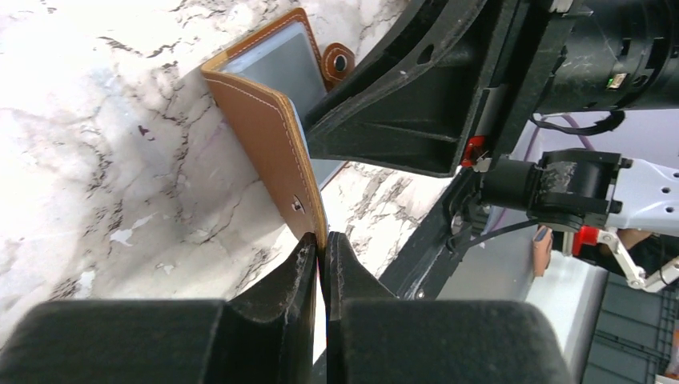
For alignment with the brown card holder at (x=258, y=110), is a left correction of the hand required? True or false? true
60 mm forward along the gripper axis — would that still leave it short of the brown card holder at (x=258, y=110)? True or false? false
